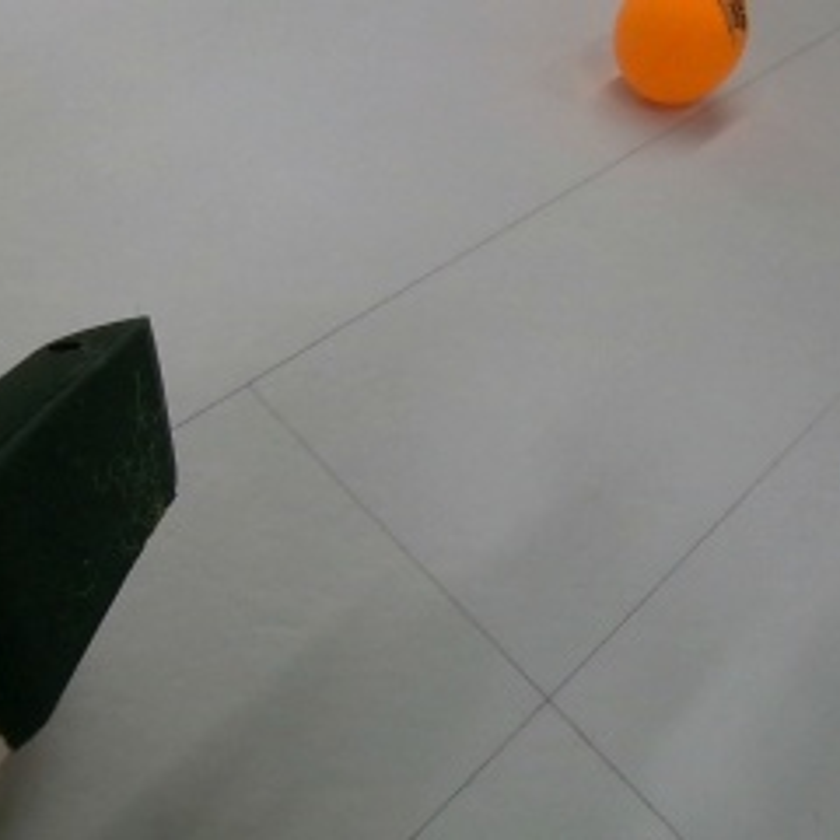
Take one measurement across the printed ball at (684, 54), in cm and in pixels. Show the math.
Physical size ≈ 3.7 cm
Endpoints: (617, 54), (743, 54)
Size in the image = 743 - 617 = 126 px
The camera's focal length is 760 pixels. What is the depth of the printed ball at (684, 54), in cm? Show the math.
Depth = focal length × physical size / size in the image = 760 × 3.7 / 126 = 22.3 cm
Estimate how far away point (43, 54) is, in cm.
24.0
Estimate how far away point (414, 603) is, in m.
0.143
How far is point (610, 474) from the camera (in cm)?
16.3
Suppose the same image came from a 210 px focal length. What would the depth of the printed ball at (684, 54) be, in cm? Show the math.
Depth = focal length × physical size / size in the image = 210 × 3.7 / 126 = 6.2 cm
